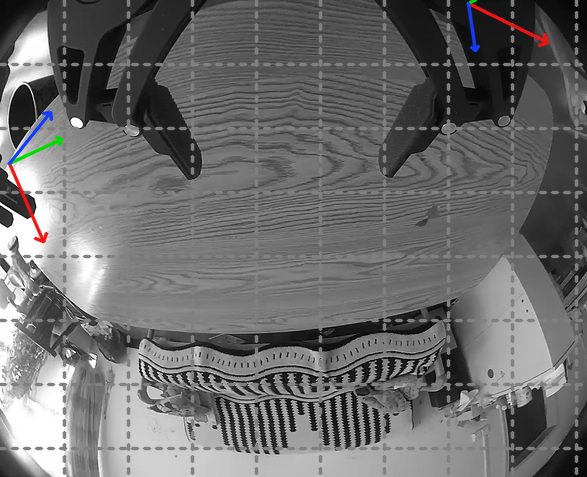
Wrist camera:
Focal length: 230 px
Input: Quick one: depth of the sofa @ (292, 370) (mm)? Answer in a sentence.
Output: The distance from the camera to the sofa @ (292, 370) is 877 millimetres.
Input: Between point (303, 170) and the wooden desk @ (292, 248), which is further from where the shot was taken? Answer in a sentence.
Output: Depth comparison of the wooden desk @ (292, 248) and point (303, 170): the farther is the wooden desk @ (292, 248).
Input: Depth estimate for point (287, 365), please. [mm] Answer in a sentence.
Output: The distance between the lens and point (287, 365) is 892 millimetres.
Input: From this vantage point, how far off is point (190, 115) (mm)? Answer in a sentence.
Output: Looking through the camera, point (190, 115) is about 167 millimetres away.
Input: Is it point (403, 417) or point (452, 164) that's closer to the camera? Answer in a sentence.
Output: In this photo, of point (403, 417) and point (452, 164), the one closer to the camera is point (452, 164).
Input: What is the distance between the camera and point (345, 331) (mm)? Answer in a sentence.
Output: The estimated depth of point (345, 331) from the camera is 1119 millimetres.
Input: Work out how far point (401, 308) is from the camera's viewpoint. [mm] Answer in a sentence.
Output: Point (401, 308) is at a depth of 440 millimetres.
